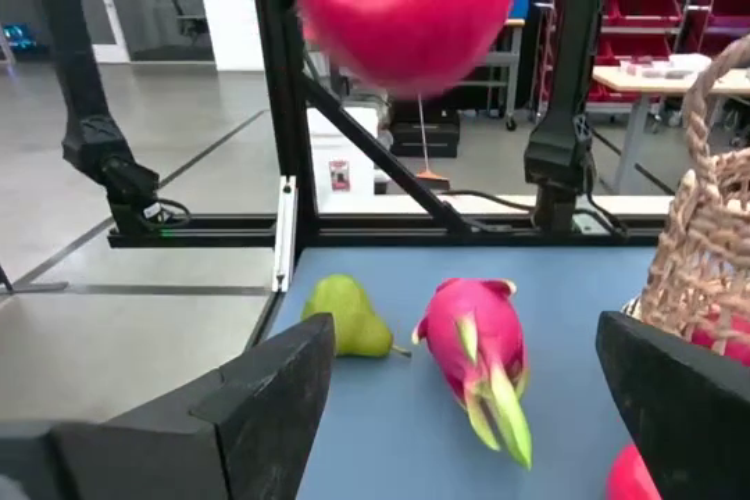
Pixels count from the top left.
If you crop this photo a little at a time from the bottom edge, which of the red apple near (624, 474) or the pink dragon fruit near (470, 327) gets cut off first?

the red apple

If you nudge a selection box from the red apple near (624, 474) to the pink dragon fruit near (470, 327) on this image using arrow keys, do you press left or right?

left

To grab the red apple near (624, 474) from the side while staying clear of the pink dragon fruit near (470, 327), approach from its right or left side, camera's view?

right

